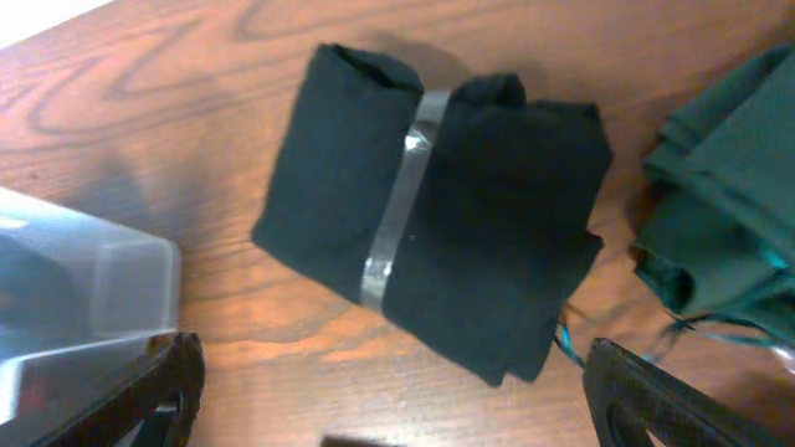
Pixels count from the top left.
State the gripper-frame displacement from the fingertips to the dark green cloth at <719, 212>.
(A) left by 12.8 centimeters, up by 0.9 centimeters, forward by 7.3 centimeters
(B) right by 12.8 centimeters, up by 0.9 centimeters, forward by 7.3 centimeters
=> B
